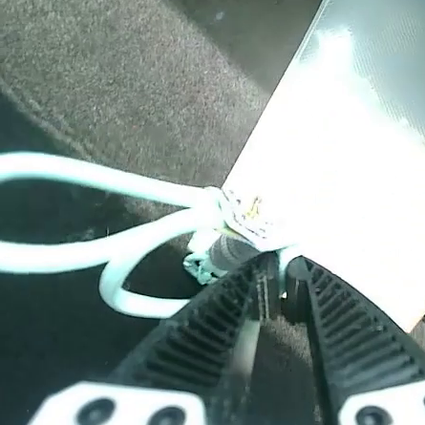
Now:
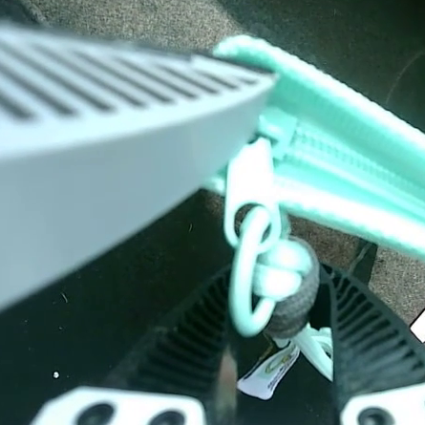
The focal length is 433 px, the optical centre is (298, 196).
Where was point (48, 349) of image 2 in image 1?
out of view
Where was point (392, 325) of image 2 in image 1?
on the gripper
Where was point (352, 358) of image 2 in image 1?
on the gripper
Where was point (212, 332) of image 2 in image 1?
on the gripper
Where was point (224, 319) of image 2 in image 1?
on the gripper
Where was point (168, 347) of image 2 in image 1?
on the gripper
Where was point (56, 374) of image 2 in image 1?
out of view
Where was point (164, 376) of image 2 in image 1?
on the gripper
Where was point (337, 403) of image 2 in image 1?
on the gripper
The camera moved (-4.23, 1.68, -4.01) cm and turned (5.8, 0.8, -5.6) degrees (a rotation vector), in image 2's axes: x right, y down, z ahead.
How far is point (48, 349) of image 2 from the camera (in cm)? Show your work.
Match in image 1: out of view, so can't triangulate
Depth by eye ≈ 22.3 cm
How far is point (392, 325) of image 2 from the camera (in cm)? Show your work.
Match in image 1: it moves with the camera, so can't triangulate
Depth by eye ≈ 9.8 cm
